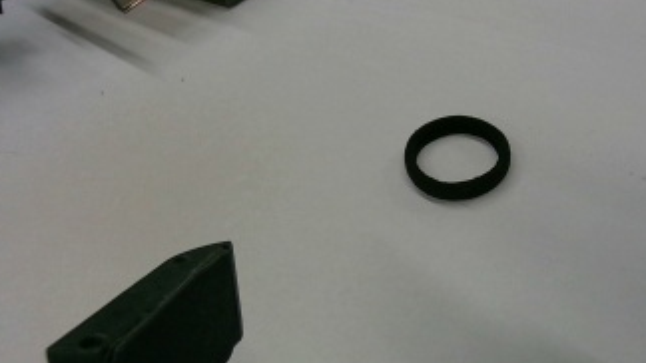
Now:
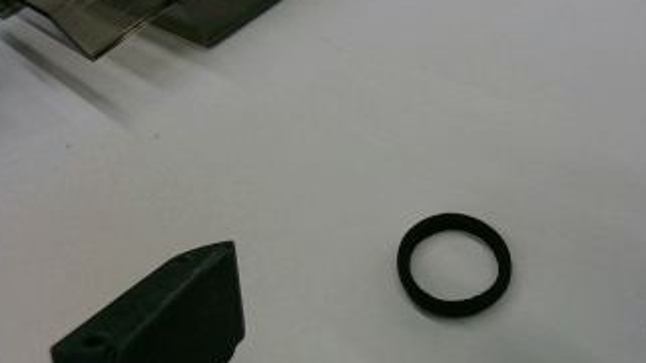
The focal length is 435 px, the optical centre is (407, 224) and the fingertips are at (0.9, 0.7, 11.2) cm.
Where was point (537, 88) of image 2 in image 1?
[537, 19]
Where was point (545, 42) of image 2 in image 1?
out of view
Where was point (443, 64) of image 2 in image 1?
[448, 5]
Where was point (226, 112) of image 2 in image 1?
[246, 57]
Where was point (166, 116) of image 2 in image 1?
[190, 63]
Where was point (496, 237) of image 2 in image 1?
[496, 132]
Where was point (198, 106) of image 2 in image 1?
[220, 54]
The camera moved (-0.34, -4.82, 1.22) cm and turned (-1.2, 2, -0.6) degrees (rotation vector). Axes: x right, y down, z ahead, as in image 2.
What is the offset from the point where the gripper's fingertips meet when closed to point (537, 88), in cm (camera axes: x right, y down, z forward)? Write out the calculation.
In image 1: (537, 19)
Lens distortion: small
Corrected for the turn = (537, 19) rotated by (1.2, -2, 0.6) degrees = (524, 11)
Shift in y = 11 − 88 = -77 px
Pixels from centre = 11 − 224 = -213 px
Depth = (focal length × move down − pixels from centre × move ahead) / shift = (435 × (-4.82) − (-213) × 1.22) / (-77) = (-2096.7 − (-259.86)) / (-77) = -1836.84 / (-77) = 23.9 cm
Right of the camera = (x − centre x) × depth / focal length = (537 − 407) × 23.9 / 435 = 7.1 cm
Down from the camera = (y − centre y) × depth / focal length = (88 − 224) × 23.9 / 435 = -7.5 cm
Offset = (right, down, depth) − fingertips = (7.1, -7.5, 23.9) − (0.9, 0.7, 11.2) = (6.2, -8.2, 12.7) cm
Between the fingers? no
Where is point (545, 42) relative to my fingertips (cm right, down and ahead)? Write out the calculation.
In image 1: out of view, so can't triangulate
Depth by eye ≈ 25.6 cm
Right of the camera = (x − centre x) × depth / focal length = (545 − 407) × 25.6 / 435 = 8.1 cm
Down from the camera = (y − centre y) × depth / focal length = (42 − 224) × 25.6 / 435 = -10.7 cm
Offset = (right, down, depth) − fingertips = (8.1, -10.7, 25.6) − (0.9, 0.7, 11.2) = (7.2, -11.4, 14.4) cm
Between the fingers? no
